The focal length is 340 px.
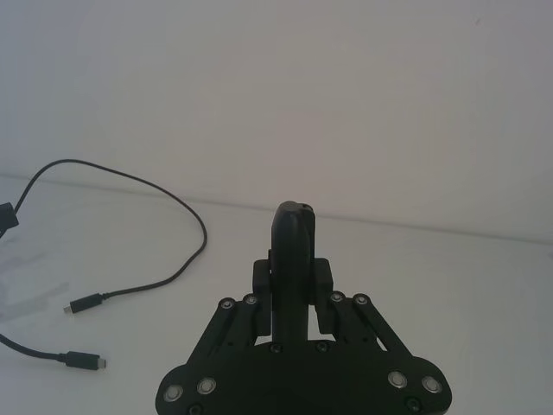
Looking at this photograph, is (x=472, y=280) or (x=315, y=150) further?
(x=315, y=150)

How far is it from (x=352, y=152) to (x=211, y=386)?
495mm

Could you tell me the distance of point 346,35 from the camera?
0.47 m

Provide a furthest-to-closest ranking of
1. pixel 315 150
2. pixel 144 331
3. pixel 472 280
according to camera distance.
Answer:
1. pixel 315 150
2. pixel 472 280
3. pixel 144 331

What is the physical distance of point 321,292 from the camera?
155 millimetres

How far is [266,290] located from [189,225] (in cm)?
42.9

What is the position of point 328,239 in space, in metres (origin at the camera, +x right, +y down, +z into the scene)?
(0.080, 0.051, 0.536)

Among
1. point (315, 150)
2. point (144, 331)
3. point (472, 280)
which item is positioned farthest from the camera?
point (315, 150)

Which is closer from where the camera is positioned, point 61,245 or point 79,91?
point 61,245

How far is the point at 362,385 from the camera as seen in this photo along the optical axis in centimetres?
10.0

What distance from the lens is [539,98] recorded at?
18.44 inches

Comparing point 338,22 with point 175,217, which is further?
point 175,217

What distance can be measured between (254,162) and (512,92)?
1.309 ft

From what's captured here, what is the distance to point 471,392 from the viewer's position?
0.33 metres

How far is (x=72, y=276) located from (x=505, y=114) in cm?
64.4

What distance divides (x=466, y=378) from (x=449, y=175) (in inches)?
12.27

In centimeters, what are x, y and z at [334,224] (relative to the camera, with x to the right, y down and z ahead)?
(9.6, 2.9, 58.0)

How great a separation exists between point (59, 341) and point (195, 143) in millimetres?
365

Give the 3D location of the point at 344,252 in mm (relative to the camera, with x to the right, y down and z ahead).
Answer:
(98, 68, 506)

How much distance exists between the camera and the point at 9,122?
67.4 cm

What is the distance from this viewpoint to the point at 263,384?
10.1 cm

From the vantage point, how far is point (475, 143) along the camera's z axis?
0.51m

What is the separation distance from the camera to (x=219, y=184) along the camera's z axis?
2.075 feet
